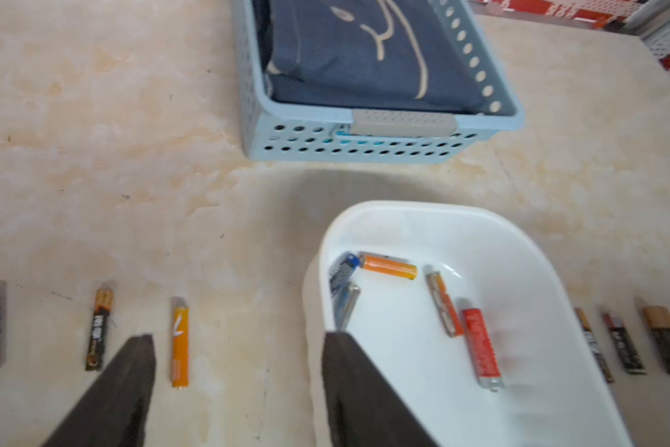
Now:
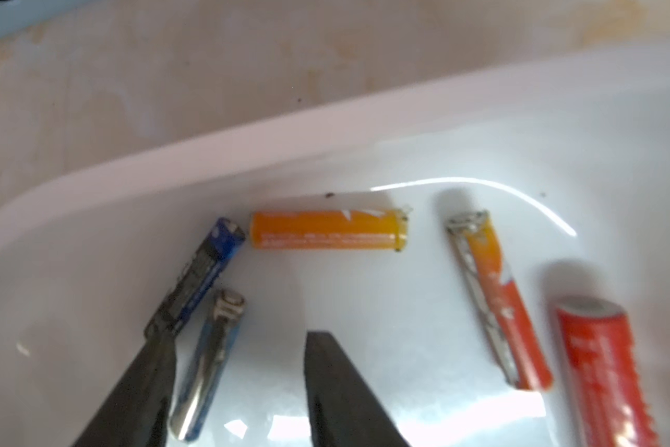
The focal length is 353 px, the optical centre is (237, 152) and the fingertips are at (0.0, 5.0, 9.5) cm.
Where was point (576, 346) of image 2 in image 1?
[468, 319]
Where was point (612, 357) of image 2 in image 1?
[479, 322]
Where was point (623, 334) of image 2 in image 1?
[480, 317]
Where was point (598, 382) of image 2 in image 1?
[476, 331]
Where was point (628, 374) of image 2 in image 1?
[483, 327]
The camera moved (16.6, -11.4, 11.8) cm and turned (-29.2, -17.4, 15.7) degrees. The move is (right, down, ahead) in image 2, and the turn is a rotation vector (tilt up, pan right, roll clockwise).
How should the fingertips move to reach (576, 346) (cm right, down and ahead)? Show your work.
Match in image 1: (468, 319)
Lens distortion: small
Without the rotation = (468, 319) rotated by (29.2, 17.4, -15.7) degrees = (663, 49)
Parallax in y = 49 - 346 = -297 px
Pixels from centre = 49 - 152 = -103 px
Depth = (focal length * move down - pixels from centre * move ahead) / parallax = (353 * (-11.4) - (-103) * 11.8) / (-297) = (-4024.2 - (-1215.4)) / (-297) = -2808.8 / (-297) = 9.5 cm
Right of the camera ~ 9.2 cm
Down from the camera ~ 4.9 cm
Offset = (right, down, depth) - fingertips = (9.2, 4.9, 9.5) - (0.0, 5.0, 9.5) = (9.2, -0.1, 0.0) cm
Is that point where the fingertips would close? no
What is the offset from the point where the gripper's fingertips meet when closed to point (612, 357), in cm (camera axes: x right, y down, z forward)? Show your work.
Match in image 1: (479, 322)
Lens distortion: small
Without the rotation = (479, 322) rotated by (29.2, 17.4, -15.7) degrees = (680, 49)
Parallax in y = 49 - 357 = -308 px
Pixels from centre = 49 - 152 = -103 px
Depth = (focal length * move down - pixels from centre * move ahead) / parallax = (353 * (-11.4) - (-103) * 11.8) / (-308) = (-4024.2 - (-1215.4)) / (-308) = -2808.8 / (-308) = 9.1 cm
Right of the camera ~ 9.7 cm
Down from the camera ~ 5.0 cm
Offset = (right, down, depth) - fingertips = (9.7, 5.0, 9.1) - (0.0, 5.0, 9.5) = (9.7, 0.0, -0.4) cm
Is that point where the fingertips would close? no
